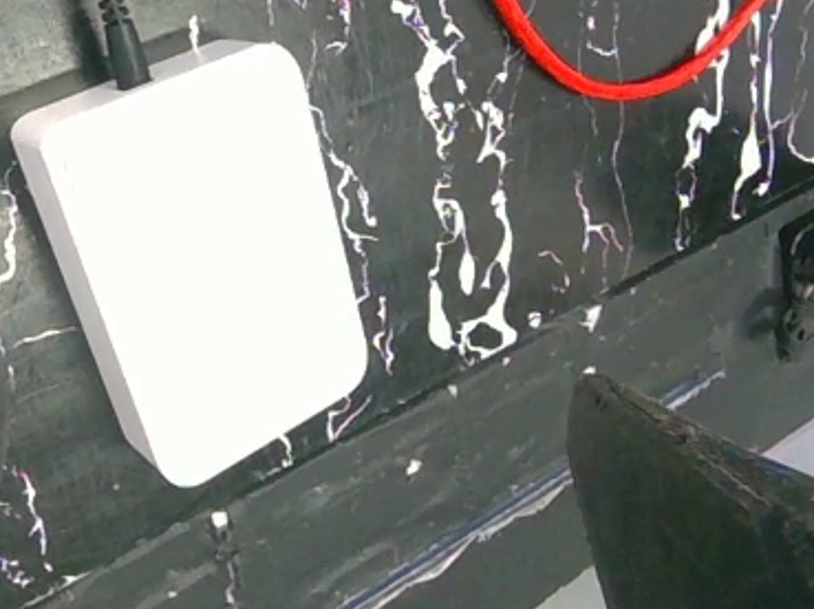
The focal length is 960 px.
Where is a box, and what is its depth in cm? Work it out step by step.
Position in the image: (193, 257)
Opposite edges: (79, 311), (336, 213)
Apparent span = √((336 − 79)² + (311 − 213)²) = 275 px
True span ≈ 7.2 cm
Distance = focal length × true span ÷ apparent span = 960 × 7.2 ÷ 275 = 25.1 cm
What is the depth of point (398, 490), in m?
0.33
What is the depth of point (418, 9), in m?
0.28
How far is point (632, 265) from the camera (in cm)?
37.6
